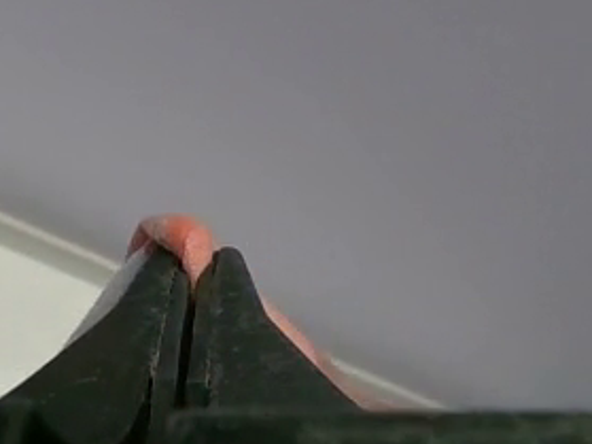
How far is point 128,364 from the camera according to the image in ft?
0.30

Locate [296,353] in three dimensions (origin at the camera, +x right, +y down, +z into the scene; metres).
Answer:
(0.000, 0.015, 0.097)

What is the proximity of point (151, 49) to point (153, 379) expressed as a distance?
47.0 cm

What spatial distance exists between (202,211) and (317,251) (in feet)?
0.34

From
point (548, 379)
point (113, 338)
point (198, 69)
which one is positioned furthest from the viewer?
point (548, 379)

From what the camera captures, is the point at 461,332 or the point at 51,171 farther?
the point at 461,332

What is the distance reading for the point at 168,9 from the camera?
514 mm

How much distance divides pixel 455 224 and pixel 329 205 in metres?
0.10

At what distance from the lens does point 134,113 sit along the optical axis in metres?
0.57

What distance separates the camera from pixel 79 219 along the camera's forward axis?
0.64 meters

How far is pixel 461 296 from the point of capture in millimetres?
730

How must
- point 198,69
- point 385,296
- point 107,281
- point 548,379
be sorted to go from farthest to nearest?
1. point 548,379
2. point 385,296
3. point 107,281
4. point 198,69

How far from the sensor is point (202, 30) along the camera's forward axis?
0.53 meters

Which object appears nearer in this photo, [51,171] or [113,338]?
[113,338]

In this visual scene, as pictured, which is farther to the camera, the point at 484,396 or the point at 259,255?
the point at 484,396

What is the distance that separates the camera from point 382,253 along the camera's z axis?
68.6 cm

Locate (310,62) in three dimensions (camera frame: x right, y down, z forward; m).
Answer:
(0.009, -0.106, 0.550)

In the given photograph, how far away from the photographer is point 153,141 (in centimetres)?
58.7

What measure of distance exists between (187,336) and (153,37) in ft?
1.48

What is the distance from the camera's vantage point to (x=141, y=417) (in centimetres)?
7.7

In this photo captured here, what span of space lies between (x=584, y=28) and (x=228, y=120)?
0.24 metres

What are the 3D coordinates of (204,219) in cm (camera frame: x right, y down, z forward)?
(-7.2, -0.2, 64.6)

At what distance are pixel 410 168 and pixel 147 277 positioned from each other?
50.9cm
